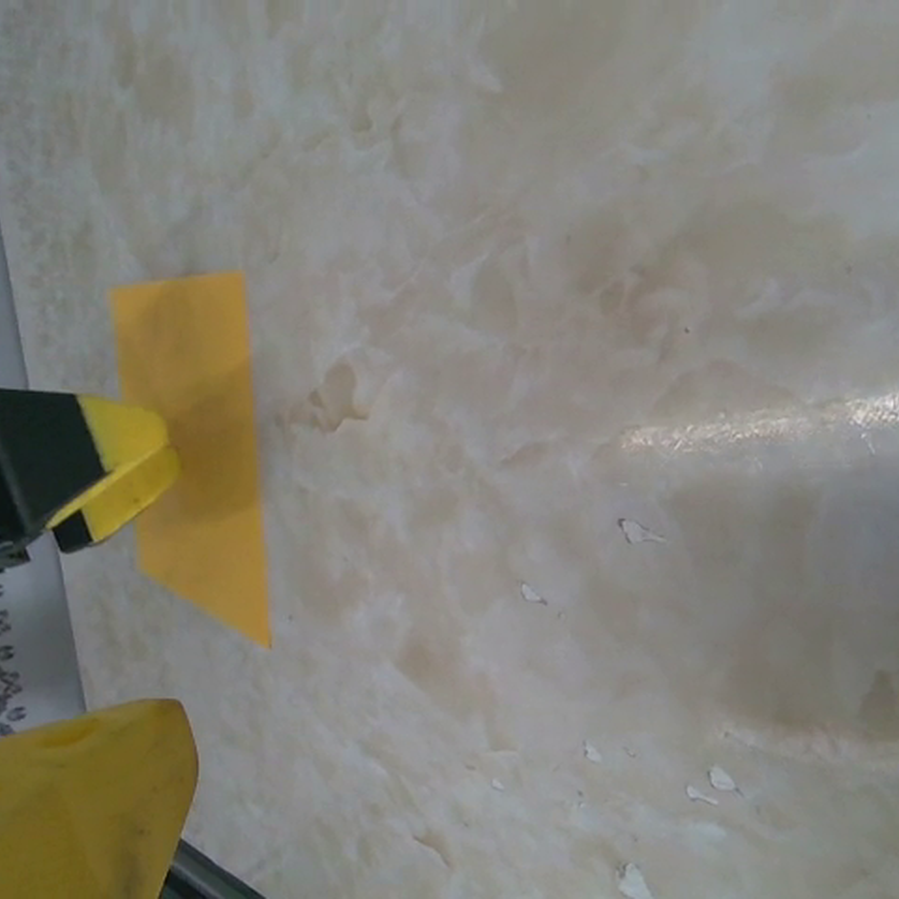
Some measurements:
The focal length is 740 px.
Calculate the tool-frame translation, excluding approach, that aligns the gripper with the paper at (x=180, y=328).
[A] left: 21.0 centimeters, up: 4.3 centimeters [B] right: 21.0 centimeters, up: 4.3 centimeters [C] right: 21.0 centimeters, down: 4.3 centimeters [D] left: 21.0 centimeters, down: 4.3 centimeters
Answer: D
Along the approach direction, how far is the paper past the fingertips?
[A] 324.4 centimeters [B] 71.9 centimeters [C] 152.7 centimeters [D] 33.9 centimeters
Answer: D
